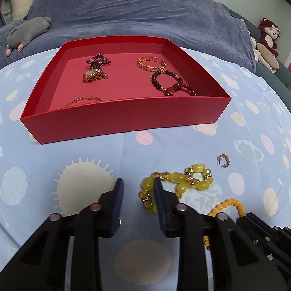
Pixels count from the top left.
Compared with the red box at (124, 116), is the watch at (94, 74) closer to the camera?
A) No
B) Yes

A) No

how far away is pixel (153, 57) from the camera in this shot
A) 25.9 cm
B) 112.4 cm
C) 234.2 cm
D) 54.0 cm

A) 25.9 cm

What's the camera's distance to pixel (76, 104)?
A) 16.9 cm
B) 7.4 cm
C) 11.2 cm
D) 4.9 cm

A) 16.9 cm

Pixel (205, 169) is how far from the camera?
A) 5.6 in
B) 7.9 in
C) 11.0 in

A) 5.6 in

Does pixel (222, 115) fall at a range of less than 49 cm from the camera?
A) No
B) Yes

B) Yes

